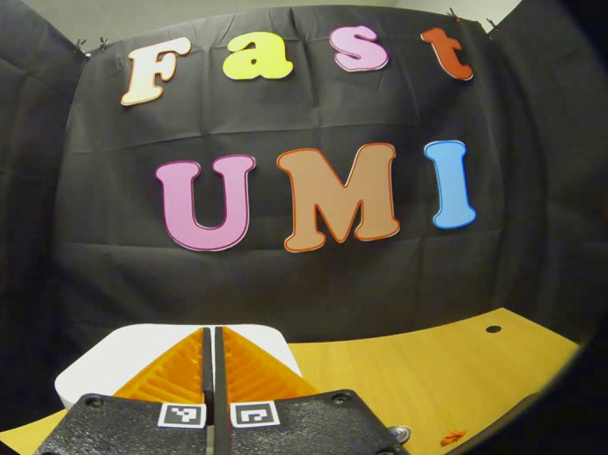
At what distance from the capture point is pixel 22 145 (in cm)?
44.6

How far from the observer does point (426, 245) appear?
74.8cm

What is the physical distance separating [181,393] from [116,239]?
78.1cm

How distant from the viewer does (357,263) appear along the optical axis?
2.425ft

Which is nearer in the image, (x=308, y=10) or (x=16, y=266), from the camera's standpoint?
(x=16, y=266)

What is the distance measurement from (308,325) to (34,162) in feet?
3.254

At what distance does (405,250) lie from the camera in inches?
29.38

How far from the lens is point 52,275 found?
2.070ft

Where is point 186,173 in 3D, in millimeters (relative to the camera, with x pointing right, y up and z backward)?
(-314, 165, -685)

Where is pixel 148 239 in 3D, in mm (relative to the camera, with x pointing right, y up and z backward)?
(-429, -47, -689)

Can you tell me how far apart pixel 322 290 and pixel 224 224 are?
13.00 inches

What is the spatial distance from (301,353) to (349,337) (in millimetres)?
159

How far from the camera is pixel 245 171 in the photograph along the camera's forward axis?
0.688 m

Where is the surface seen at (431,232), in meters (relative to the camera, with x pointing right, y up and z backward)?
(0.374, -0.026, -0.746)

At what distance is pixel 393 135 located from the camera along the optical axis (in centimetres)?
70.9

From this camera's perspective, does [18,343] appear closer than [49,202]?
Yes

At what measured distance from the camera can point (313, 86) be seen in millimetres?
705

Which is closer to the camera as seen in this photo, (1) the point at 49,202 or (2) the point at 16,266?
(2) the point at 16,266

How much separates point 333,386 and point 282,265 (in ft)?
1.229

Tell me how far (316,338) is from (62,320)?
2.860 ft

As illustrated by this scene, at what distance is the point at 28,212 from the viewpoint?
50.6cm
